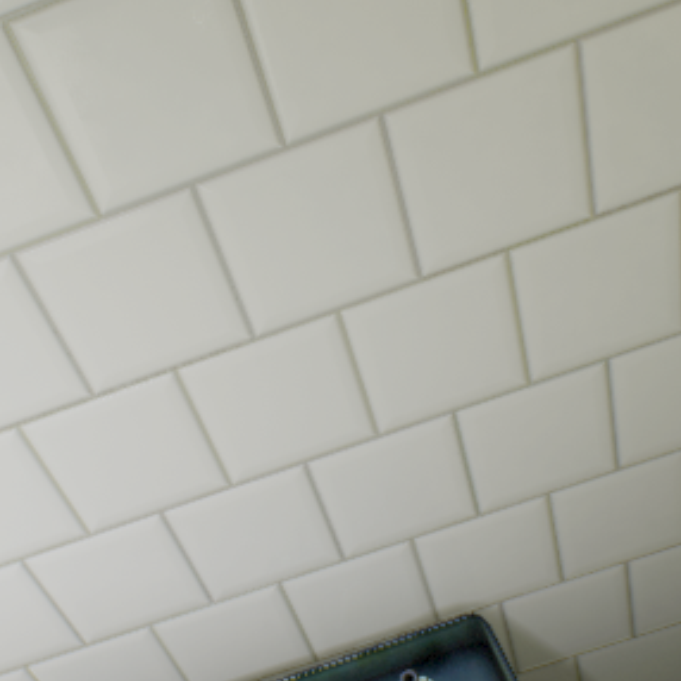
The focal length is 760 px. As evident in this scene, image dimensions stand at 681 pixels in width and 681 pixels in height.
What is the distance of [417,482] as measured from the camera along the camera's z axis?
1307mm

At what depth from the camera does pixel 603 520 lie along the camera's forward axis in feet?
4.77

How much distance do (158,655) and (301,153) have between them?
986 millimetres

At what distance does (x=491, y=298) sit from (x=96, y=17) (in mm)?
654

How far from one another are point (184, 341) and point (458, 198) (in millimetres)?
423

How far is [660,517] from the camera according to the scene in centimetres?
148

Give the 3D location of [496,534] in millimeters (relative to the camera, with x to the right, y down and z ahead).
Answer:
(271, 353, 1416)

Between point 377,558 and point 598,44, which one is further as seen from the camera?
point 377,558

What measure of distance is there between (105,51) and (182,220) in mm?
223

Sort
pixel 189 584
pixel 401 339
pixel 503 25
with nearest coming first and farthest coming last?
pixel 503 25, pixel 401 339, pixel 189 584

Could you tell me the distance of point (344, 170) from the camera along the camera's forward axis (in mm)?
991

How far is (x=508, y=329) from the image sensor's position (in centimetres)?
118

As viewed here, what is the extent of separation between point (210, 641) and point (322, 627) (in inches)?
8.5

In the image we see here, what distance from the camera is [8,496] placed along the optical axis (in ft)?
3.73

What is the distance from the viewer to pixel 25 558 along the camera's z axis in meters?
1.21

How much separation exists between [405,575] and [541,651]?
0.42 m

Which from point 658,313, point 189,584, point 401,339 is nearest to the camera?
point 401,339

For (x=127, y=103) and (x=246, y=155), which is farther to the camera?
(x=246, y=155)

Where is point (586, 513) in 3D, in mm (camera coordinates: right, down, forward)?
(433, 314, 1436)

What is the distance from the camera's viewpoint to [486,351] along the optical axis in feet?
3.92

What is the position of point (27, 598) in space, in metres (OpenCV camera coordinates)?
(-0.55, 0.45, 1.26)

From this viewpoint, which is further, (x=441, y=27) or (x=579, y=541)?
(x=579, y=541)

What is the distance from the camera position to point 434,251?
1082mm
